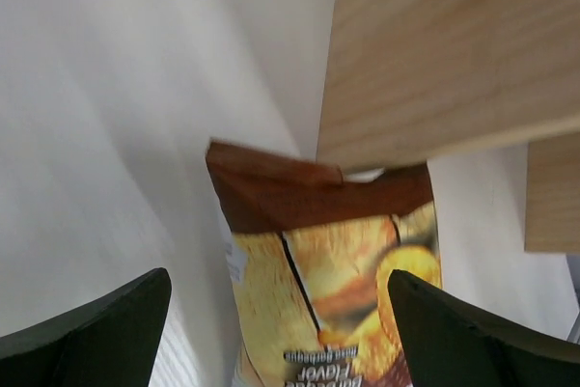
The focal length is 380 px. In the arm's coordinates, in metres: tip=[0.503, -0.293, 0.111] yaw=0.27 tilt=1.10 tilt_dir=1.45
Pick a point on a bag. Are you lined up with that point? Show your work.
Bag: at (317, 240)
Where the gripper would land if it went straight down: (188, 274)
Gap right in the image ≈ 0.022 m
Gap up in the image ≈ 0.017 m
Image right, in the arm's axes = (cos(yaw), sin(yaw)) = (cos(0.27), sin(0.27)) = (0.964, 0.267)
Image up, in the arm's axes = (-sin(yaw), cos(yaw)) = (-0.267, 0.964)
Move = gap right × image right + gap up × image up = 0.022 × (0.964, 0.267) + 0.017 × (-0.267, 0.964) = (0.017, 0.022) m
New position = tip + move = (0.503, -0.293) + (0.017, 0.022) = (0.520, -0.271) m
Distance to move = √(0.017² + 0.022²) = 0.028 m
Lined up (within 0.02 m)? 0.028 ≥ 0.02, so no
